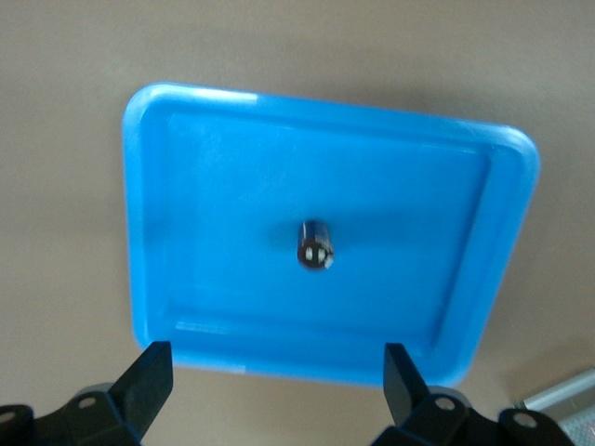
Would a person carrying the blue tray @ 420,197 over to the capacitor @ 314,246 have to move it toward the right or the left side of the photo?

Left.

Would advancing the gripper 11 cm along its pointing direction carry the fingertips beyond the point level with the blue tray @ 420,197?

No.

